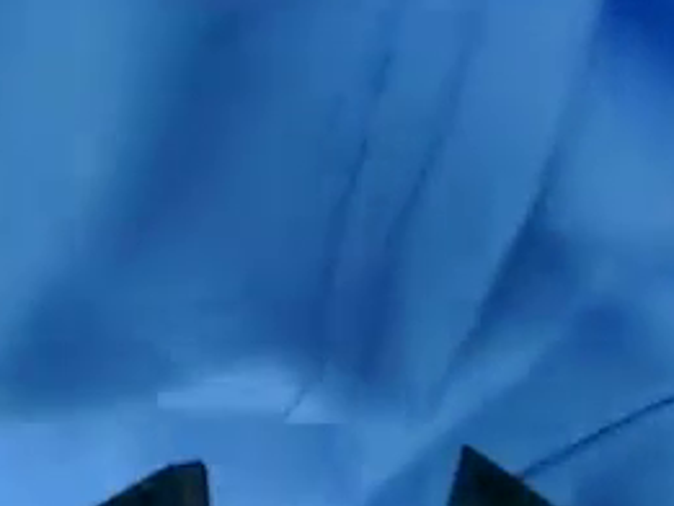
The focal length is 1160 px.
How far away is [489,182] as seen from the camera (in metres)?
0.134

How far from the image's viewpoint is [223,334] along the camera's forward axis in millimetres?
136

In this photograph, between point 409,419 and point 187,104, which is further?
point 409,419

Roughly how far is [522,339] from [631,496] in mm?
30

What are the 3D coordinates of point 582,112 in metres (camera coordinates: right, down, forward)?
(0.027, -0.016, 0.132)

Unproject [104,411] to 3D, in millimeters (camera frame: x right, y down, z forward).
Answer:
(-28, 19, 136)

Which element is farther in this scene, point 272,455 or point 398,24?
point 272,455

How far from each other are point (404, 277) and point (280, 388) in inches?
0.79

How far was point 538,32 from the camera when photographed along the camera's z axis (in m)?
0.128

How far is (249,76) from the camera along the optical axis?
127 millimetres

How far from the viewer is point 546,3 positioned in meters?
0.126

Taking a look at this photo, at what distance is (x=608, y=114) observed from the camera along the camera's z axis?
13.3cm

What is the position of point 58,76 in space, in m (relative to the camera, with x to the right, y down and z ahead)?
(-0.029, -0.019, 0.122)

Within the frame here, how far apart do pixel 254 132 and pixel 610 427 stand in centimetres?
6.2

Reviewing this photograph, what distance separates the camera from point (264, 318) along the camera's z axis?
0.137 meters

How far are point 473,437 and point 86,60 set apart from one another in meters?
0.069

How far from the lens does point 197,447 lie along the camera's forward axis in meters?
0.149

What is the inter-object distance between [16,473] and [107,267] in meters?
0.035

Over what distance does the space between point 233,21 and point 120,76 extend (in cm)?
1.3

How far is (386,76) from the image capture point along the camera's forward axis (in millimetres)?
130

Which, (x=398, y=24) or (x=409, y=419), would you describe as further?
(x=409, y=419)
